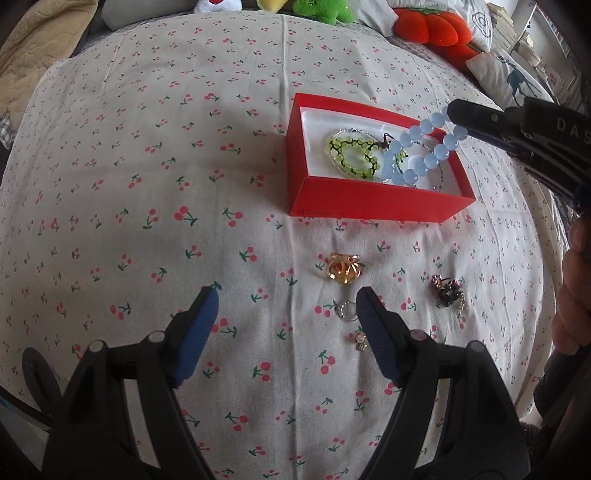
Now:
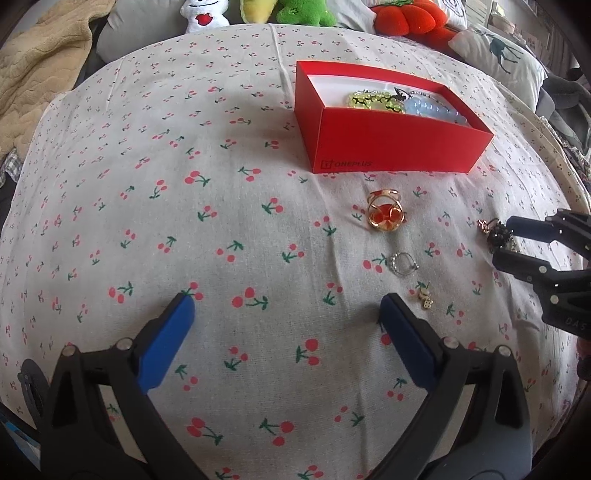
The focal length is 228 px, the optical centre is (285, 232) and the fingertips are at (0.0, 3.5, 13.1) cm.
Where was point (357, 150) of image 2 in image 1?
[333, 205]
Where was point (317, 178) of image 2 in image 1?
[291, 224]
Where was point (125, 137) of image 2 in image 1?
[118, 140]
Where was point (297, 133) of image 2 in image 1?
[283, 167]
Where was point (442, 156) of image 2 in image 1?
[417, 211]
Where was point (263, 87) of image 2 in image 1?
[260, 102]
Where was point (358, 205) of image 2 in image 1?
[323, 254]
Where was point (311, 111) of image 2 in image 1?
[297, 161]
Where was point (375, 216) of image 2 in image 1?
[334, 269]
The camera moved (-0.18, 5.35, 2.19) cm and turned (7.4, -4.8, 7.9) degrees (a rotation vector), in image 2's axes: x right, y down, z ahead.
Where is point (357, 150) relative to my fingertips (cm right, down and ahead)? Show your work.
Match in image 1: (333, 205)
Lens distortion: too large to triangulate
Depth by eye ≈ 14.7 cm
Right of the camera ≈ 5.0 cm
Down from the camera ≈ -5.8 cm
From the fingertips = (right, down, depth) - fingertips = (5.0, -5.8, 14.7) - (0.0, 3.5, 13.1) = (5.0, -9.3, 1.6) cm
Between the fingers? no
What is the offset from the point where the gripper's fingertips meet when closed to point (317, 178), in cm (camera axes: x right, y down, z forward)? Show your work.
Match in image 1: (291, 224)
Lens distortion: small
With the camera's turn undone = (291, 224) rotated by (-7.4, 4.8, -7.9) degrees = (311, 251)
Shift in y = 251 - 178 = 73 px
Pixels from centre = 251 - 232 = 19 px
Depth = (focal length × move down - pixels from centre × move ahead) / shift = (228 × 5.35 - 19 × 2.19) / 73 = (1219.8 - 41.61) / 73 = 1178.19 / 73 = 16.1 cm
Right of the camera = (x - centre x) × depth / focal length = (317 - 285) × 16.1 / 228 = 2.3 cm
Down from the camera = (y - centre y) × depth / focal length = (178 - 232) × 16.1 / 228 = -3.8 cm
From the fingertips = (right, down, depth) - fingertips = (2.3, -3.8, 16.1) - (0.0, 3.5, 13.1) = (2.3, -7.3, 3.0) cm
Between the fingers? no
